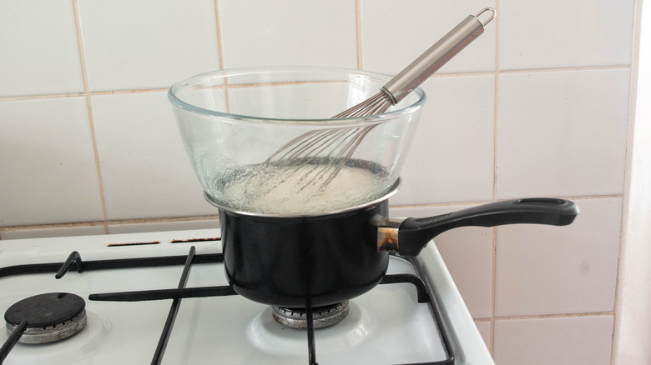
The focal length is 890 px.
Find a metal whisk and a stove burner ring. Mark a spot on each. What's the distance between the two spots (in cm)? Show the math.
Metal whisk: at (390, 94), depth: about 79.2 cm
Stove burner ring: at (47, 317), depth: about 83.0 cm
Gap in the image plane: about 37.5 cm
Depth gap = 83.0 - 79.2 = 3.8 cm
Distance = sqrt(gap in the image plane^2 + depth gap^2) = sqrt(37.5^2 + 3.8^2) = 37.7 cm
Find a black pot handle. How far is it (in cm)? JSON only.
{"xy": [485, 217], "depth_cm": 75.6}
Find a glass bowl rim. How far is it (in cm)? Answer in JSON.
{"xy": [290, 121], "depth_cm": 72.1}
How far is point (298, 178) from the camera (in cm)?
79.9
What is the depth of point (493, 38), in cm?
103.9
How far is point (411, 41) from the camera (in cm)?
103.4
